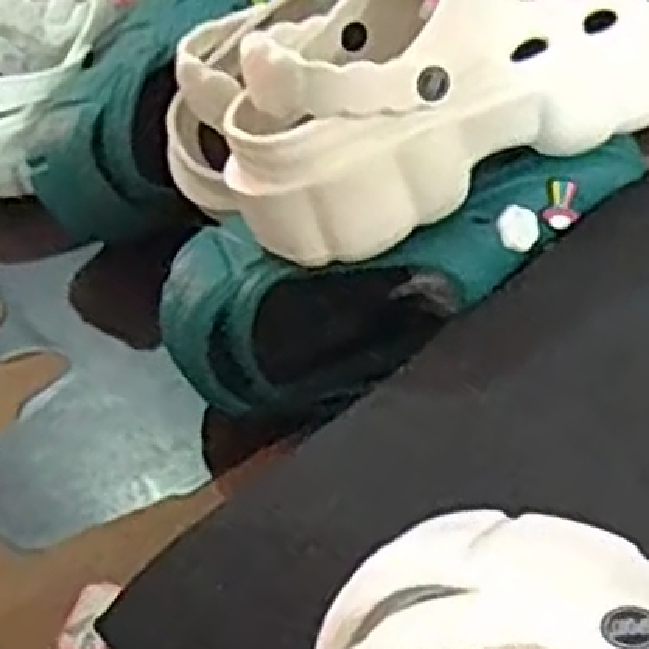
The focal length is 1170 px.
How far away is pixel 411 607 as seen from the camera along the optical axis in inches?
13.13

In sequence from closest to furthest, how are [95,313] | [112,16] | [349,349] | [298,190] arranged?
1. [298,190]
2. [349,349]
3. [95,313]
4. [112,16]

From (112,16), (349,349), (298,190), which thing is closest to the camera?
(298,190)

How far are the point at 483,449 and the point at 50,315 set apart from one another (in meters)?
0.344

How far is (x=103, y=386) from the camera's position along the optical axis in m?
0.679

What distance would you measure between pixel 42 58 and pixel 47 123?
0.089 m

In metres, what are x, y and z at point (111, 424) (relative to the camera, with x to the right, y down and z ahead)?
(-0.117, 0.054, 0.659)

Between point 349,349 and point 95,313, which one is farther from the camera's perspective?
point 95,313

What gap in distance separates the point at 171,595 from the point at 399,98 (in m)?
0.232

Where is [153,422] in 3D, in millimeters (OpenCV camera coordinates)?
(-94, 53, 656)

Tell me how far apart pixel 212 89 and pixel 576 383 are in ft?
0.850

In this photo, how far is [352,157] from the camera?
0.524 metres

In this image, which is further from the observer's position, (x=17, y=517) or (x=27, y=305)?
(x=27, y=305)

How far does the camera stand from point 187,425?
0.652m

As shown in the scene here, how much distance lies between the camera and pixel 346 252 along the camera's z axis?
1.788 feet

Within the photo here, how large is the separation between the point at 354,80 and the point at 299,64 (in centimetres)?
2.5

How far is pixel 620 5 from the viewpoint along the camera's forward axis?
1.817 ft

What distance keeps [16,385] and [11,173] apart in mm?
152

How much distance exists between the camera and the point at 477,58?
53.1cm

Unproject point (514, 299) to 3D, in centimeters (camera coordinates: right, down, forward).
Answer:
(9.0, -1.2, 55.3)

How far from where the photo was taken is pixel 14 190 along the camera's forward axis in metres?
0.765

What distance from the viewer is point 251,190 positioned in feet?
1.798
